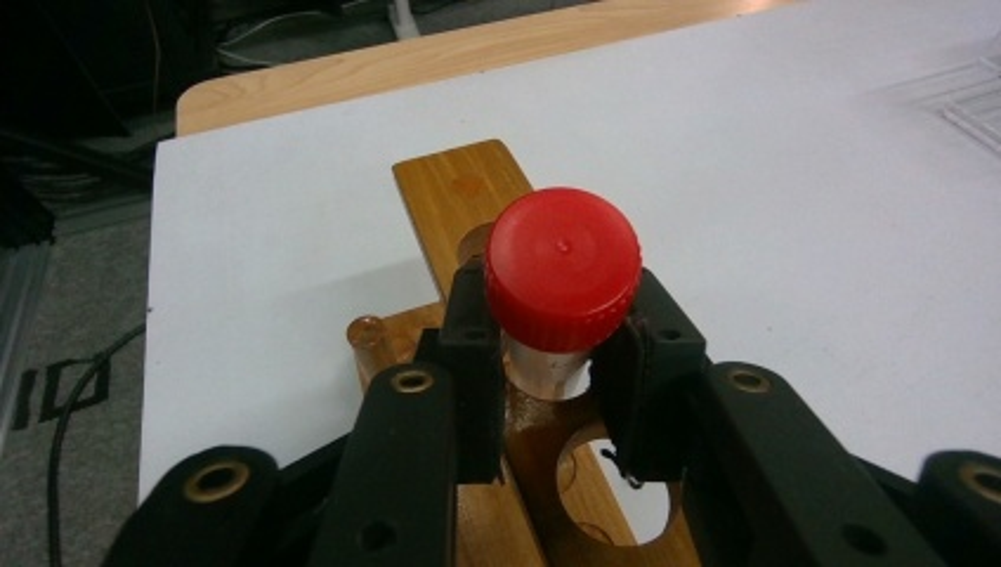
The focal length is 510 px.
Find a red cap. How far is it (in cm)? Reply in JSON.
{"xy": [565, 265], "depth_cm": 5.9}
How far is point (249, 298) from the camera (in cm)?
22.7
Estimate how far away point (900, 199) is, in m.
0.26
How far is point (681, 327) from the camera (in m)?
0.07
